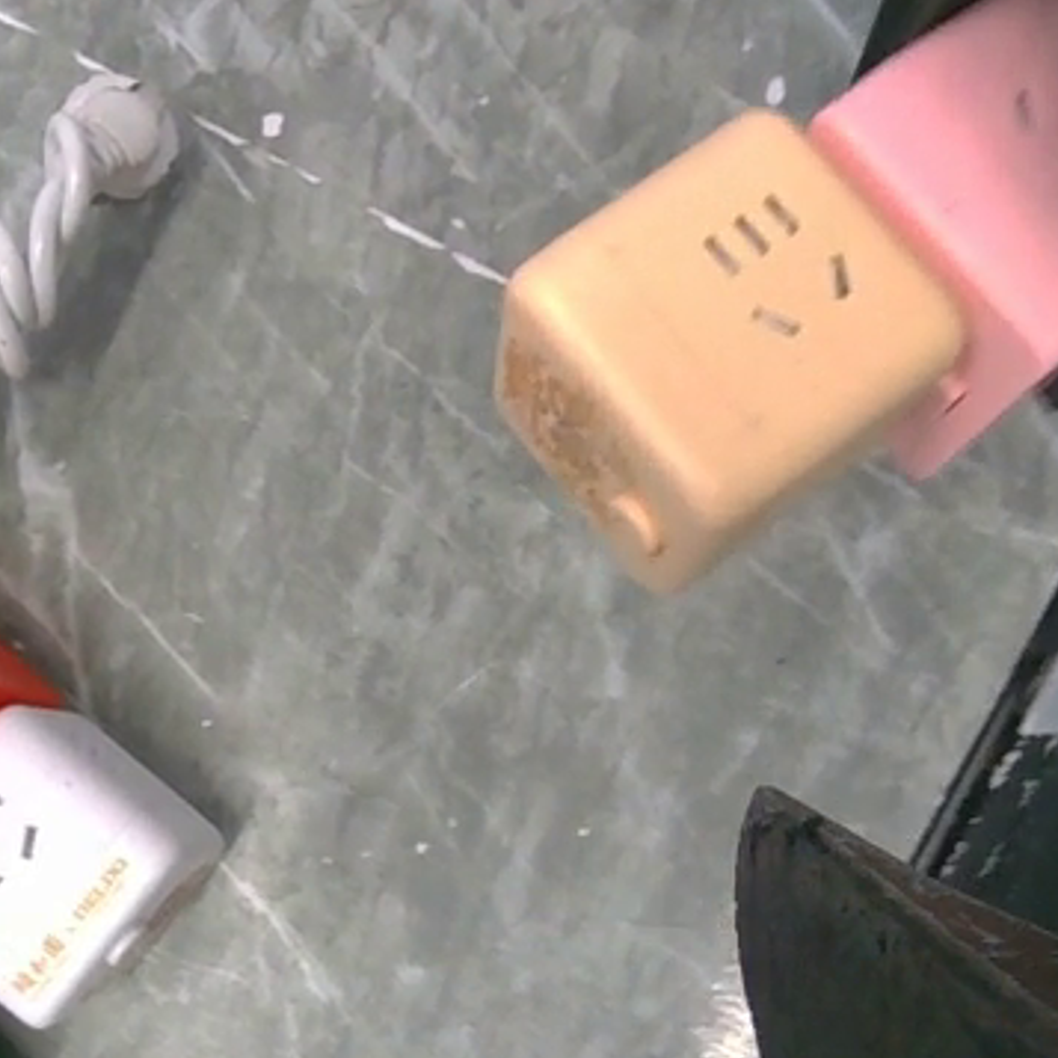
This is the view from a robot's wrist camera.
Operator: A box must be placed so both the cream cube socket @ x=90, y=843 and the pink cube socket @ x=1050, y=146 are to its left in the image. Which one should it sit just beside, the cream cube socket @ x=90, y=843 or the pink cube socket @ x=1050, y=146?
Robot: the pink cube socket
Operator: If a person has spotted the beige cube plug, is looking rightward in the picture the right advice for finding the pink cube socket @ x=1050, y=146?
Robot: yes
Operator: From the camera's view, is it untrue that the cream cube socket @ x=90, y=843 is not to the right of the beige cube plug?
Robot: no
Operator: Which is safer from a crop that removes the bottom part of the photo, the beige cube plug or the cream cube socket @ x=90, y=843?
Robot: the beige cube plug
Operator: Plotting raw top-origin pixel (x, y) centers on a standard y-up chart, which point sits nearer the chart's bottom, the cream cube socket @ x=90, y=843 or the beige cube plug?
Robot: the beige cube plug
